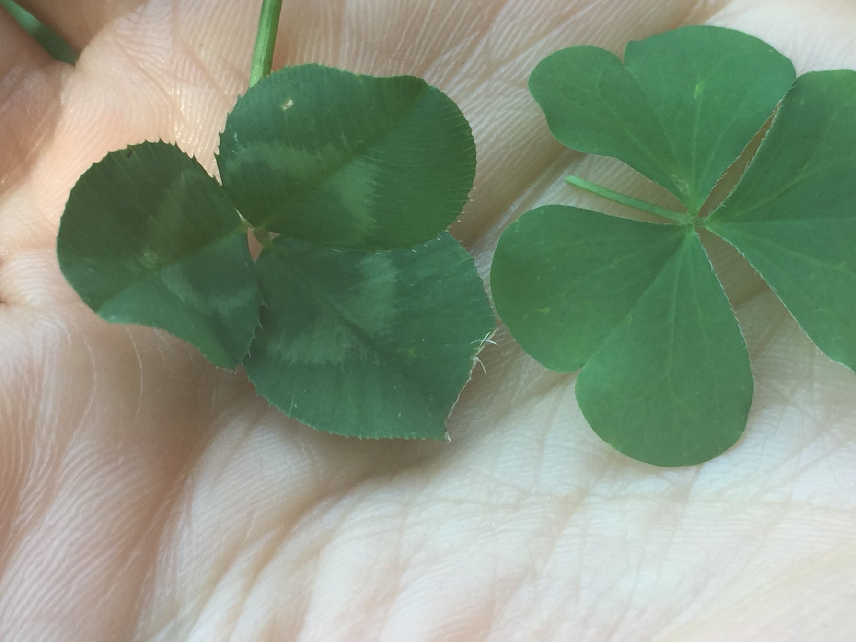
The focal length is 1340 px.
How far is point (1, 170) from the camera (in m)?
0.11
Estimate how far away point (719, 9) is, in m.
0.12
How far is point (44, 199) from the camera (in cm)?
11.1
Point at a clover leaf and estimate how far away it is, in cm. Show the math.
Pixel: (319, 237)
Edge pixels: (89, 169), (491, 316)
Span in pixels = √((491 − 89)² + (316 − 169)²) = 428 px
Actual span ≈ 3.1 cm
Depth = focal length × actual span ÷ span in pixels = 1340 × 3.1 ÷ 428 = 9.7 cm
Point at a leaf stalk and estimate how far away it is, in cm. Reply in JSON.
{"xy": [270, 15], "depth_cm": 10.6}
